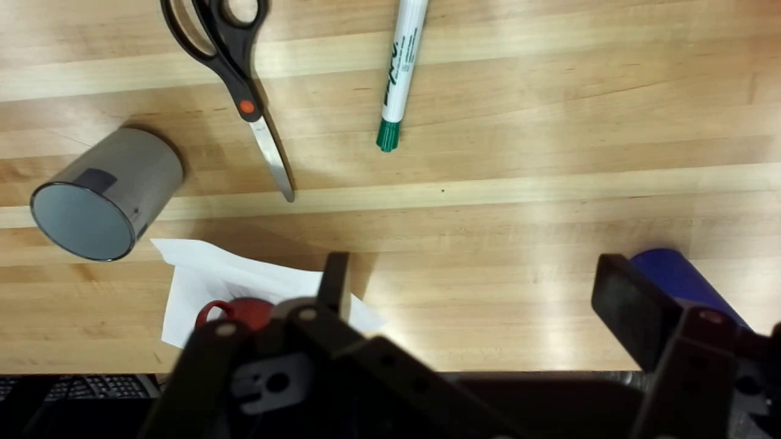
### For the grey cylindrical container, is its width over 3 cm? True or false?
true

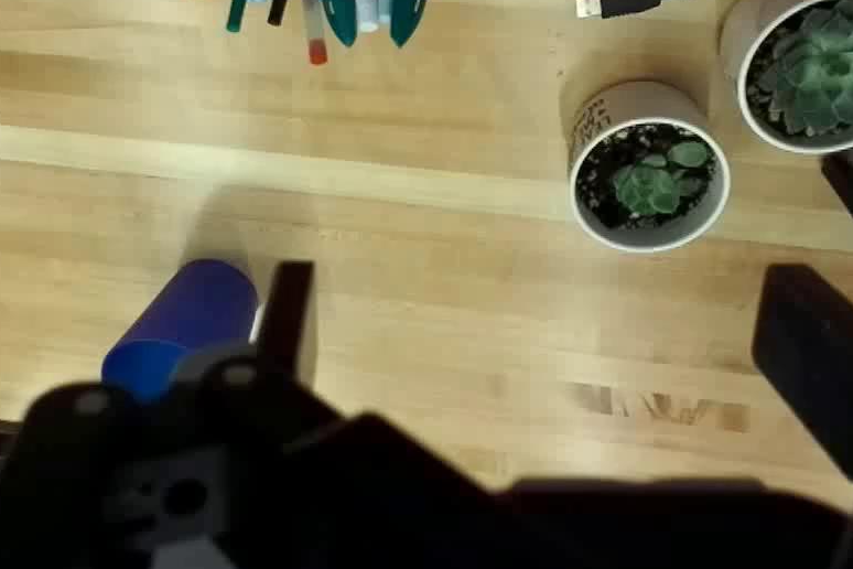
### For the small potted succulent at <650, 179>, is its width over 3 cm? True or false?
true

